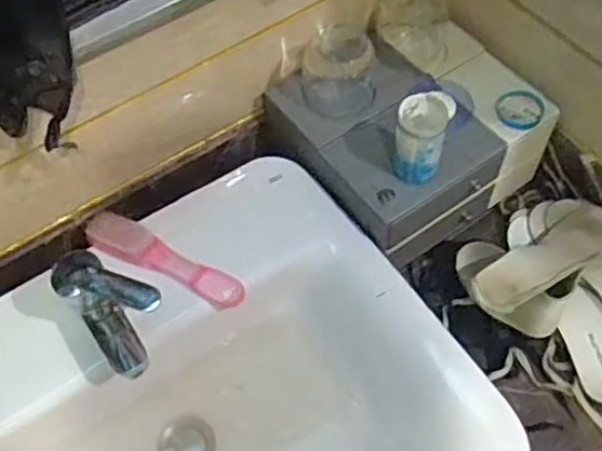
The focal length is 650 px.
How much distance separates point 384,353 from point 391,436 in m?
0.082

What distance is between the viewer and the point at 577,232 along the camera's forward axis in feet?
2.477

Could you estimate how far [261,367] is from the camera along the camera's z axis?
726mm

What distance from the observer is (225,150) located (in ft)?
2.663

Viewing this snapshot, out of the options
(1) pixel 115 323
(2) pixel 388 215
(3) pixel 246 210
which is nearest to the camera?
(1) pixel 115 323

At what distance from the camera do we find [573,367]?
2.378 feet

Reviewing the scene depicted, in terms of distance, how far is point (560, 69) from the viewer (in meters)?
0.725

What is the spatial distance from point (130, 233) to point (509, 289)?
41.1cm

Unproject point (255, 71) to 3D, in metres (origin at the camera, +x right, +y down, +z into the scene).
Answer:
(-0.054, -0.183, 0.771)

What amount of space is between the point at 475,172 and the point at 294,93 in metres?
0.224

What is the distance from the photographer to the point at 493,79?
78.1cm

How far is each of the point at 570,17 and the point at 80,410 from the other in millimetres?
664

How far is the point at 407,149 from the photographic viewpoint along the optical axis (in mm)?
649

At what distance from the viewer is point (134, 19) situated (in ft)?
1.937

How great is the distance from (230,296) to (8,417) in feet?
0.855

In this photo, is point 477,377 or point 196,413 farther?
point 196,413

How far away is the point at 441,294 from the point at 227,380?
0.873 ft

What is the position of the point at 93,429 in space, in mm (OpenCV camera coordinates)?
(-222, 218, 698)

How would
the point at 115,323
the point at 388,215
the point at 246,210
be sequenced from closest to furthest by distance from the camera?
the point at 115,323 < the point at 388,215 < the point at 246,210

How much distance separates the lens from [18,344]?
689 mm

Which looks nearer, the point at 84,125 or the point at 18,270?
the point at 84,125

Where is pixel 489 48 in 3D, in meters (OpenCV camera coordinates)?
(0.229, -0.216, 0.790)
